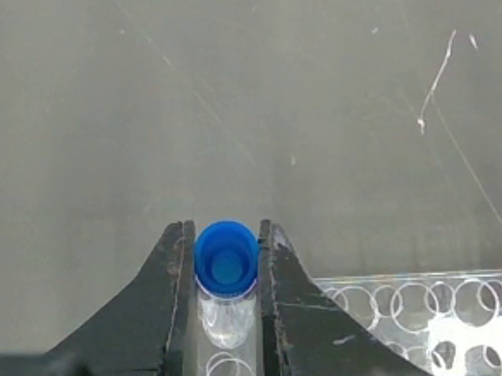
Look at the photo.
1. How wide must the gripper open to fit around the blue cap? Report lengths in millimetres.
12
